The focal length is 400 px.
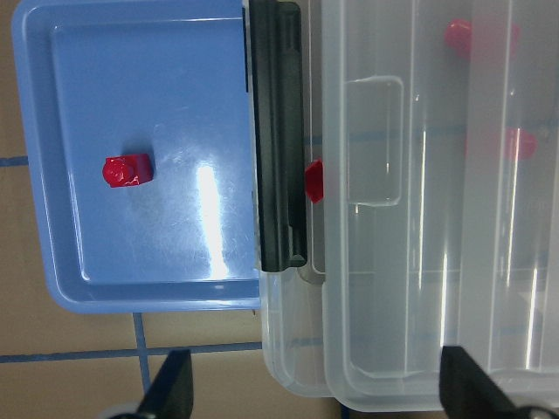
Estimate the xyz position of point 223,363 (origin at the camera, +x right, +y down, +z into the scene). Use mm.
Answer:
(-70, 182, 482)

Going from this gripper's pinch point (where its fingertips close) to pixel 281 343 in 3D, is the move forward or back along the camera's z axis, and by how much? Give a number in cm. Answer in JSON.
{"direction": "forward", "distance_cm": 13.3}

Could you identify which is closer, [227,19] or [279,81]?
[279,81]

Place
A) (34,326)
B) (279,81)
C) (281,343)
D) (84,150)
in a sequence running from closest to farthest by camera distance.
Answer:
1. (279,81)
2. (281,343)
3. (84,150)
4. (34,326)

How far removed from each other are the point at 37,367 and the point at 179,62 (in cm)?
39.7

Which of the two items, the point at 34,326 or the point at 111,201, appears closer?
the point at 111,201

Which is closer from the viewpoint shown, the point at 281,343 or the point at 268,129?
the point at 268,129

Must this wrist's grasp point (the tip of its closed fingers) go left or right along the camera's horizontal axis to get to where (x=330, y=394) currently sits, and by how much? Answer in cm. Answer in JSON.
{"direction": "right", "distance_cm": 2.4}

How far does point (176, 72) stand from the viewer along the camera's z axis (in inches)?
16.57

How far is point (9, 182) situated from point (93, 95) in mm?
139

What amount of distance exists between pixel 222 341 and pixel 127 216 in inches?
7.14

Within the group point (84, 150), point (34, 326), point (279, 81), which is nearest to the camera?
point (279, 81)

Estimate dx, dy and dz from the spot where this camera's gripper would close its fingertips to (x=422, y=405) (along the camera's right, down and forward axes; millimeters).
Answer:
(90, 85, 136)

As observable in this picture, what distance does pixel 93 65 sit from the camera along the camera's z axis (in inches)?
16.56

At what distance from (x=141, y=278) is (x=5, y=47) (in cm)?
28.2

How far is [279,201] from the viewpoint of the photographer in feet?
0.883

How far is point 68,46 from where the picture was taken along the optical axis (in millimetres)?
417

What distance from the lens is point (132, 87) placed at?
0.425 metres

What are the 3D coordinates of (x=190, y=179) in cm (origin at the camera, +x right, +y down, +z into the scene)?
(-9.9, -3.5, 44.2)

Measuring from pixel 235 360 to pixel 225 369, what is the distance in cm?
1.7

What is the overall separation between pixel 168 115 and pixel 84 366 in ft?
1.038

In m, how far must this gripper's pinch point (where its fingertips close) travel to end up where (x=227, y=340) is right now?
0.339

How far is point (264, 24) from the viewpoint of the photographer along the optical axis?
0.246 meters

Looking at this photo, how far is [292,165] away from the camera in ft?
0.884

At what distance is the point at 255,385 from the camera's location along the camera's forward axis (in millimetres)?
487

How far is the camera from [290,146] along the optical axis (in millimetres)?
266

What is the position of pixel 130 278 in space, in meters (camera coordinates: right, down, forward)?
(-0.173, 0.076, 0.462)
